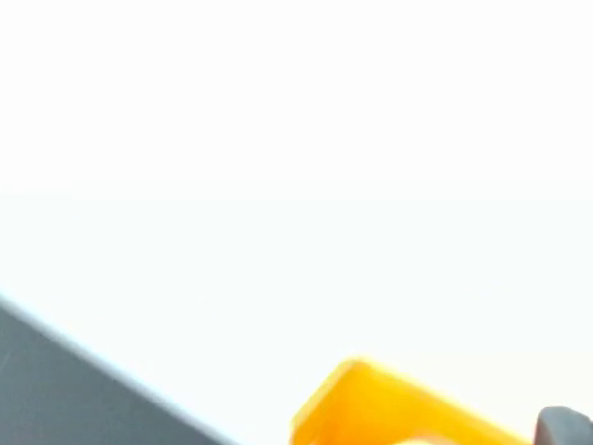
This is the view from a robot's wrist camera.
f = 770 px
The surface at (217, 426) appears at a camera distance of 46.3 cm.
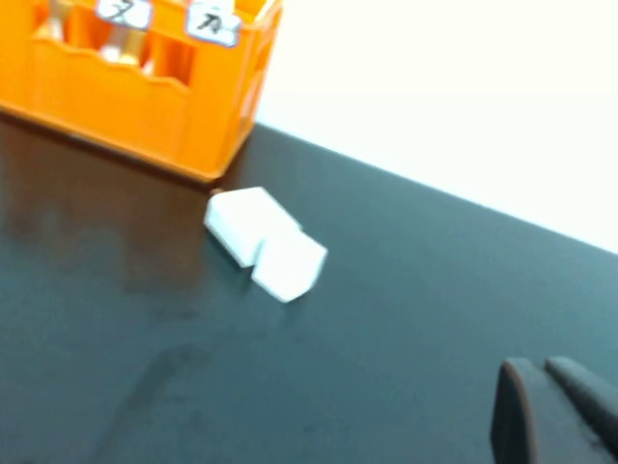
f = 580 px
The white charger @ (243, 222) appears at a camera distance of 40.9 cm.
